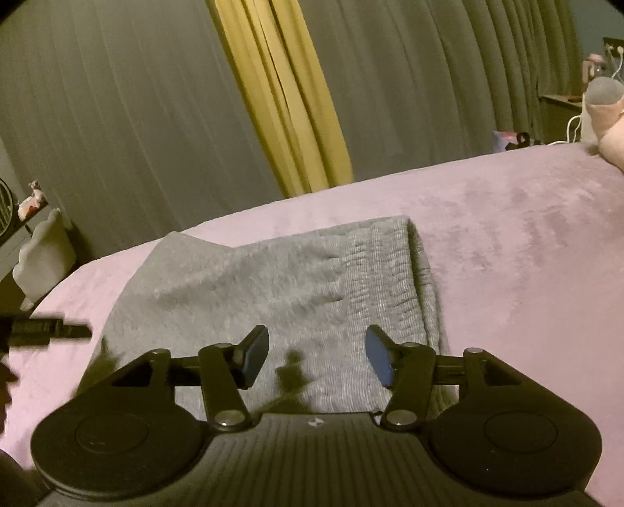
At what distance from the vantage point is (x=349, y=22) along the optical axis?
785 mm

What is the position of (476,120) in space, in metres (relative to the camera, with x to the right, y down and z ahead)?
(0.652, -0.618, 0.971)

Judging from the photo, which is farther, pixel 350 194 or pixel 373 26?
pixel 373 26

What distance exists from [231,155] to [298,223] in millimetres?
789

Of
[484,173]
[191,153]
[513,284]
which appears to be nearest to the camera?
[513,284]

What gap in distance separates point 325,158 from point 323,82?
0.31 m

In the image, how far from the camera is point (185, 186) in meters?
1.11

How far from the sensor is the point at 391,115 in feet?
3.27

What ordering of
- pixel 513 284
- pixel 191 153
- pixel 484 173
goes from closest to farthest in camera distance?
pixel 513 284
pixel 484 173
pixel 191 153

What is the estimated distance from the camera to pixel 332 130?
104.0 cm

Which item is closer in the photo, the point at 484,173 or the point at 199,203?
the point at 484,173

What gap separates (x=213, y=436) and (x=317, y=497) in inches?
1.10

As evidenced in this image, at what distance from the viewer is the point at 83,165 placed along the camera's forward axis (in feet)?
3.22

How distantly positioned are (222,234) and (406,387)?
451 millimetres

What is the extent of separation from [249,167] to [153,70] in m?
0.59

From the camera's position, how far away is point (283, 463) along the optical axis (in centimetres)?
4.5

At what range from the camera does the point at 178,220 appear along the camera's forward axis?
1.20 metres

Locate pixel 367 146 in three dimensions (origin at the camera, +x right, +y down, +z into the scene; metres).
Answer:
(0.191, -0.489, 1.074)

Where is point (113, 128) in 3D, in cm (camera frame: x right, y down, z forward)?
(-88.2, -60.0, 90.3)

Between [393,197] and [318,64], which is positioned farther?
[318,64]

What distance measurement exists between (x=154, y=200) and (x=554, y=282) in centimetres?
137.7

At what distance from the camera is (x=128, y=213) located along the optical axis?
1169mm

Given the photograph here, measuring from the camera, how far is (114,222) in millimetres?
1194
